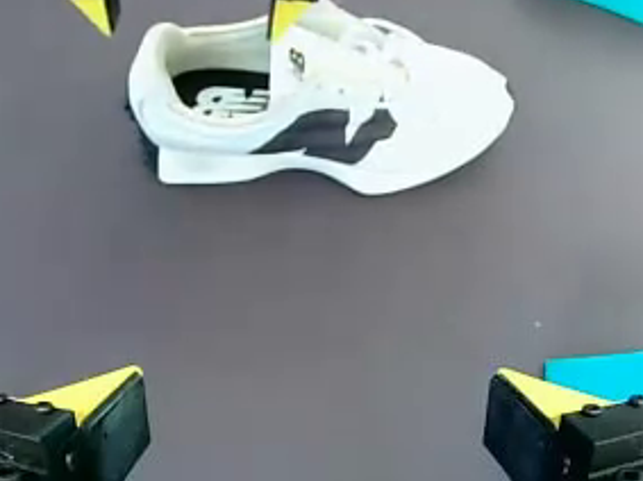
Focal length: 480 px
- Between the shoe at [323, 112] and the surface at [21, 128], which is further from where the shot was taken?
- I think the surface at [21, 128].
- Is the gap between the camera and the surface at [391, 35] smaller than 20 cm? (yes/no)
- No.
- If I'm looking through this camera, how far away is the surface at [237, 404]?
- It's 32.2 cm away.
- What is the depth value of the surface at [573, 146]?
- Somewhere near 41.1 cm.
